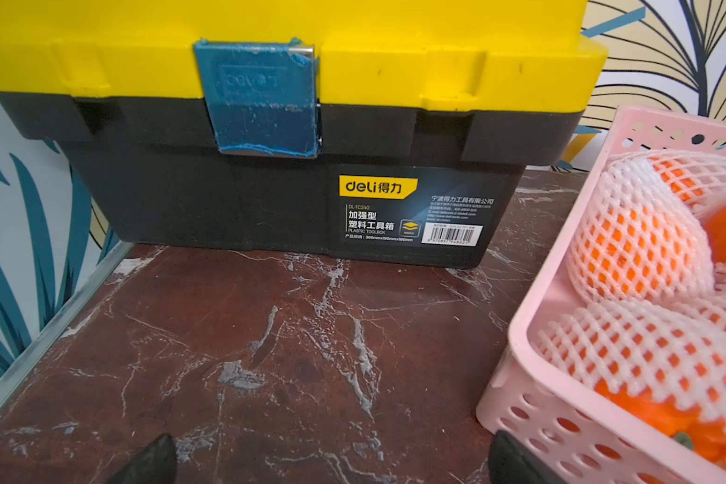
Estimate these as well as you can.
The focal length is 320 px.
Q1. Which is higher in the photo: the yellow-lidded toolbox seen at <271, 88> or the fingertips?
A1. the yellow-lidded toolbox seen at <271, 88>

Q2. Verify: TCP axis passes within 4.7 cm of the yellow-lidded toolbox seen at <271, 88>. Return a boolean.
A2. false

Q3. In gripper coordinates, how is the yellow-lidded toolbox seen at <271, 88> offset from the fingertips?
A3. left 3.3 cm, up 9.2 cm, forward 13.3 cm

